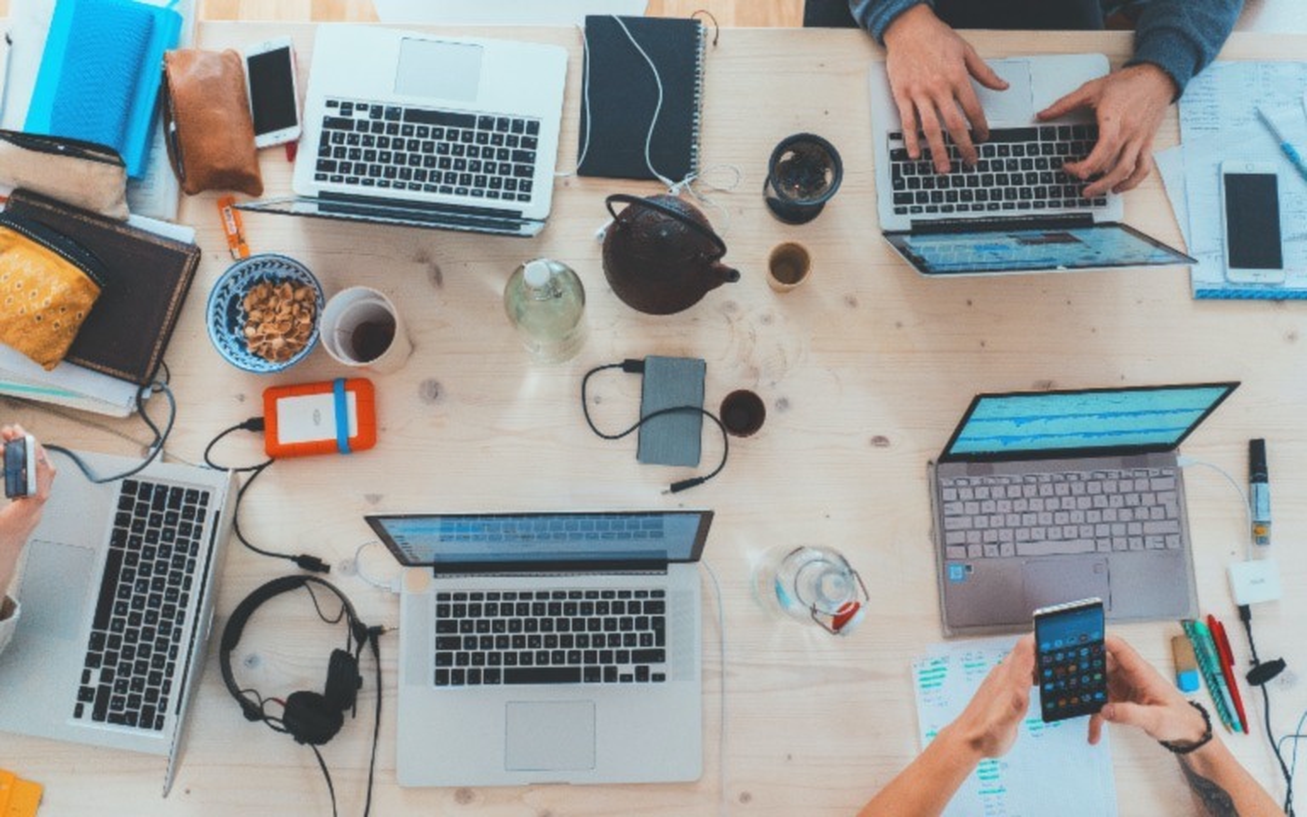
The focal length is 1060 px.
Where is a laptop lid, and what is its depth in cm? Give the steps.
Location: (545, 542)
Edges: (385, 542), (705, 538)
Size in the image = √((705 - 385)² + (542 - 538)²) = 320 px
Physical size ≈ 35.1 cm
Depth = focal length × physical size / size in the image = 1060 × 35.1 / 320 = 116.3 cm
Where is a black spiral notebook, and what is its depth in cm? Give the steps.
Location: (640, 97)
Edges: (632, 177), (650, 17)
Size in the image = √((650 - 632)² + (177 - 17)²) = 161 px
Physical size ≈ 20.4 cm
Depth = focal length × physical size / size in the image = 1060 × 20.4 / 161 = 134.3 cm
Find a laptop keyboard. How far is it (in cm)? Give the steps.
Location: (142, 605)
Edges: (116, 724), (167, 485)
Size in the image = √((167 - 116)² + (724 - 485)²) = 244 px
Physical size ≈ 27.7 cm
Depth = focal length × physical size / size in the image = 1060 × 27.7 / 244 = 120.3 cm
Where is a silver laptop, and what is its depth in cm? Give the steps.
Location: (550, 647)
Edges: (400, 651), (700, 647)
Size in the image = √((700 - 400)² + (651 - 647)²) = 300 px
Physical size ≈ 34.7 cm
Depth = focal length × physical size / size in the image = 1060 × 34.7 / 300 = 122.6 cm
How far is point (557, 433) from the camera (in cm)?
129.0
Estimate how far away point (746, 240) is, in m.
1.33
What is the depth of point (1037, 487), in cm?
126.5
